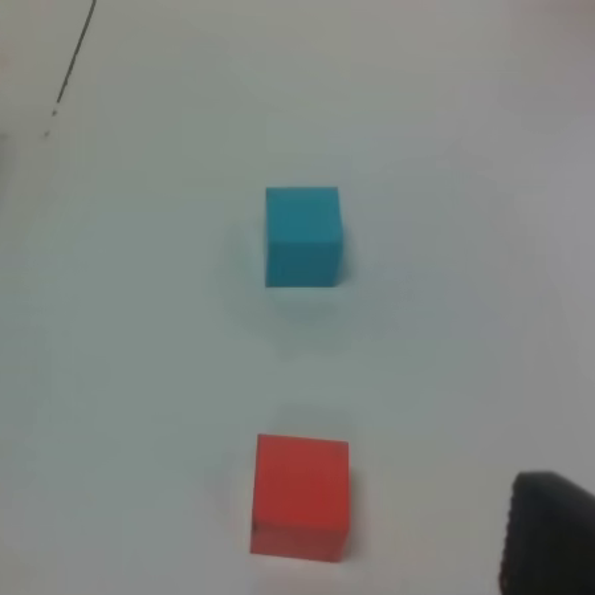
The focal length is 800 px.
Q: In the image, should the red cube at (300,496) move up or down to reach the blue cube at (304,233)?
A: up
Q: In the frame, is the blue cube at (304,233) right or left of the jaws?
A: right
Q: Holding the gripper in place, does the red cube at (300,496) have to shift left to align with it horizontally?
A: yes
